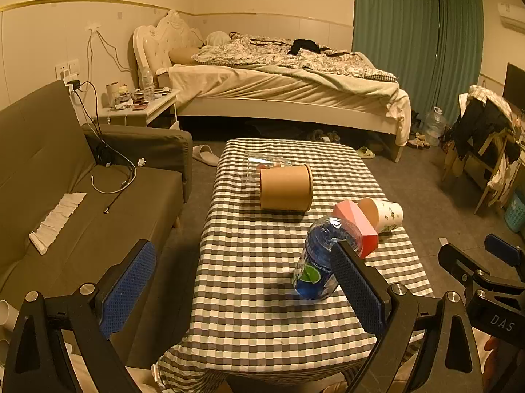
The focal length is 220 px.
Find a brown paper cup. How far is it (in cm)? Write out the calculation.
Pixel: (286, 187)
Endpoints: (260, 188), (312, 188)
Size in pixels = 312 - 260 = 52 px
Real size ≈ 8.8 cm
Distance = focal length * real size / size in pixels = 220 * 8.8 / 52 = 37.2 cm
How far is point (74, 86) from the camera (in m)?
0.753
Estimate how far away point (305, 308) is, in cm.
25.9
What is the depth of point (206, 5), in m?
2.183
